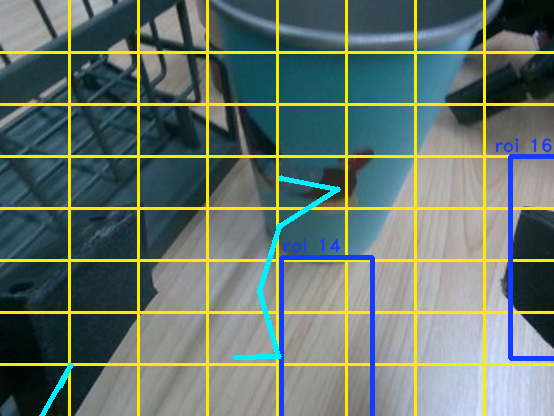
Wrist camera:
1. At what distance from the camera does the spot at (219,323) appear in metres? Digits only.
0.159
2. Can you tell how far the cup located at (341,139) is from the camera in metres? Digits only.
0.107
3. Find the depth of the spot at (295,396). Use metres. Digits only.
0.140
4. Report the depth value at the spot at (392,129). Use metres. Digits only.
0.105
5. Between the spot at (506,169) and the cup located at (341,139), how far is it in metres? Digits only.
0.152
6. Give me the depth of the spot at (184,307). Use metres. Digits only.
0.164
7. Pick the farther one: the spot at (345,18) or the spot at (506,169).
spot at (506,169)
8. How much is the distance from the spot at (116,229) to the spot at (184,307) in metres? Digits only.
0.098
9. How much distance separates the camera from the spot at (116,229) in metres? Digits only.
0.075
